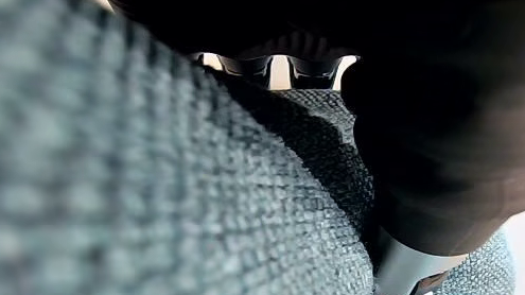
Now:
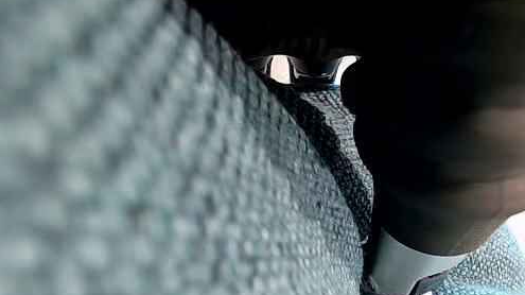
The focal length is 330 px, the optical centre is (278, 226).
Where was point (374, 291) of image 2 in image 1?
on the gripper
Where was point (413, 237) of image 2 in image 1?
on the gripper
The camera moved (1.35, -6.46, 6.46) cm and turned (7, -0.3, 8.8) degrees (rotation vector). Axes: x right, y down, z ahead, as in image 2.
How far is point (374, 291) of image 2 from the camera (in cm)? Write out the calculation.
Match in image 1: it moves with the camera, so can't triangulate
Estimated depth ~ 8.6 cm
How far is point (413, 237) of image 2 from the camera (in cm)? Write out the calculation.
Match in image 1: it moves with the camera, so can't triangulate
Estimated depth ~ 7.0 cm
